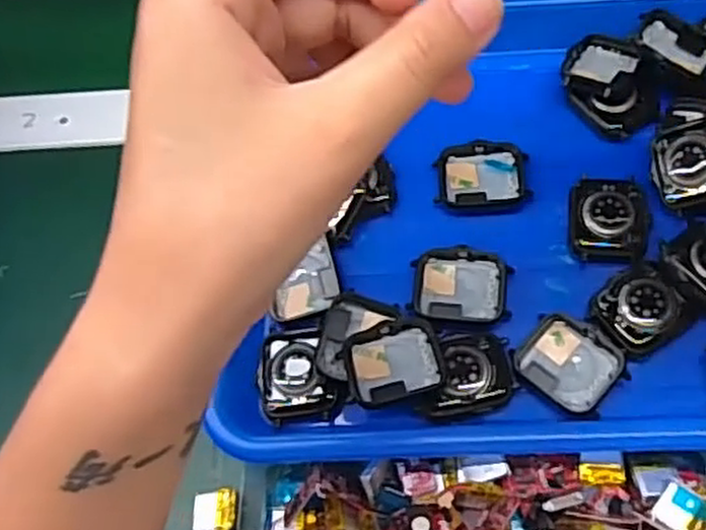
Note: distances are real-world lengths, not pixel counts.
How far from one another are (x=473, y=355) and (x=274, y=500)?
4.30 inches

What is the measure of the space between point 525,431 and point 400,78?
0.20m

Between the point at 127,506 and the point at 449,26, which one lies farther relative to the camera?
the point at 127,506

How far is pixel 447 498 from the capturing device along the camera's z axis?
1.003 feet

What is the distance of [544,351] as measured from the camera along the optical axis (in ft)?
1.12

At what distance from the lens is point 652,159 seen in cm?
36.8

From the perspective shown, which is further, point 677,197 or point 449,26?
point 677,197

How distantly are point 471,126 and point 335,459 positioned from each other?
0.612 ft

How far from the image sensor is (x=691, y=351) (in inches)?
13.06

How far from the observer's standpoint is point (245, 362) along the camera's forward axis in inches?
13.81

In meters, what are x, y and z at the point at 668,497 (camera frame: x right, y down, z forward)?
(0.129, 0.094, 0.303)

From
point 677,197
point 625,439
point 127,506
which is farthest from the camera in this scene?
point 677,197

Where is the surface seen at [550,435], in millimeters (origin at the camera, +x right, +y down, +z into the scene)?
(85, 73, 325)

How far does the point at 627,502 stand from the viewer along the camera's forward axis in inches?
12.13

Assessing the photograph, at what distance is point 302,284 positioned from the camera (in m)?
0.37

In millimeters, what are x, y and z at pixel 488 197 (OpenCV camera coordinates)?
(67, -33, 376)

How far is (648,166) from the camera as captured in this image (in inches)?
14.49

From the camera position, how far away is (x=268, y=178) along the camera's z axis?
0.17 metres

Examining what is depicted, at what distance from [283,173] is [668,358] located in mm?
234

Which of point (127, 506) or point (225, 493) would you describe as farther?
point (225, 493)

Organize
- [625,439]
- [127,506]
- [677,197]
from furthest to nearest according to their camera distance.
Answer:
[677,197] > [625,439] > [127,506]

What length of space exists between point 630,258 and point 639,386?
6.0cm

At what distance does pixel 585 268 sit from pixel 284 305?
0.472ft
